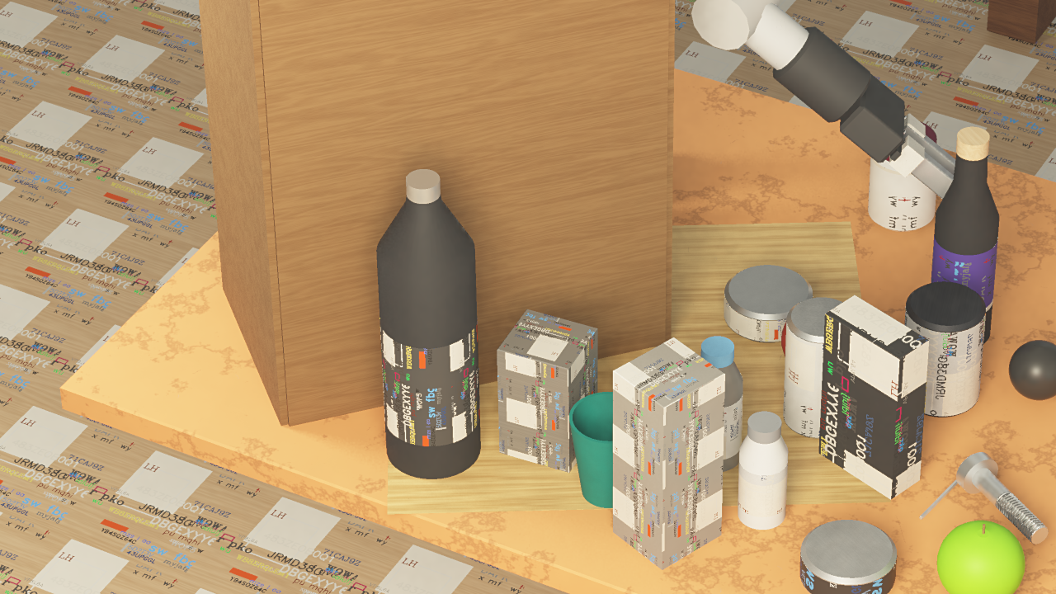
Which of the box seen at [544, 387] and the spot at [205, 146] is the camera farther from?
(A) the spot at [205, 146] (B) the box seen at [544, 387]
A
Of the can seen at [763, 301] and the spot at [820, 16], which lies nearer to the camera?
(A) the spot at [820, 16] (B) the can seen at [763, 301]
B
What is the depth value of the spot at [348, 45]?
(A) 10.7 ft (B) 5.2 ft (C) 7.4 ft
A
